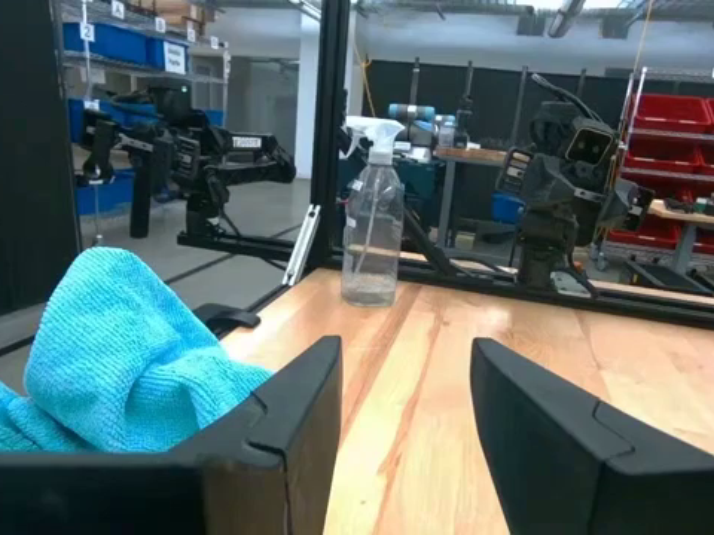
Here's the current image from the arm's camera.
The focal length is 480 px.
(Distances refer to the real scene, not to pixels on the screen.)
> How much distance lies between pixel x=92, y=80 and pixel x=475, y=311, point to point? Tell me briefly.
Estimated: 3.629 m.
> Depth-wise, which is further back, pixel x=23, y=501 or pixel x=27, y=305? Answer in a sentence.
That would be pixel x=27, y=305.
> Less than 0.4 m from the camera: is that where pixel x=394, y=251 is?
No.
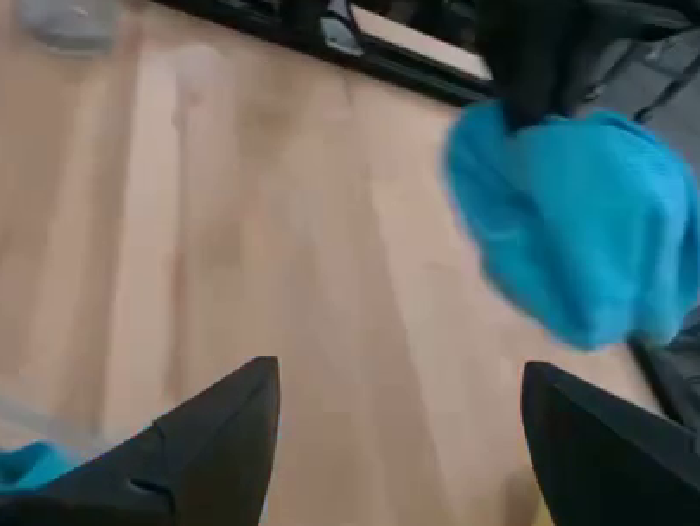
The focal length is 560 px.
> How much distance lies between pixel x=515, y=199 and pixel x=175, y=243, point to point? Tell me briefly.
Estimated: 0.267 m.
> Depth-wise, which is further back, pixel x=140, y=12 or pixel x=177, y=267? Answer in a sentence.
That would be pixel x=140, y=12.
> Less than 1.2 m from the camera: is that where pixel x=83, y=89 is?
Yes.
